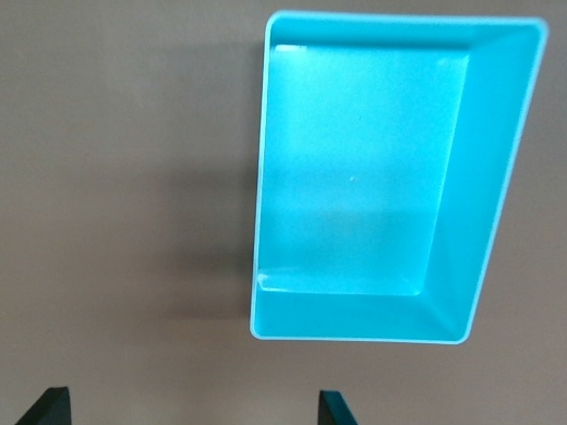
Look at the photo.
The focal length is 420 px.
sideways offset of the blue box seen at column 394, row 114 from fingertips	right by 8 inches
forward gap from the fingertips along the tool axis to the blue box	13 inches
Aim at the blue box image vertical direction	up
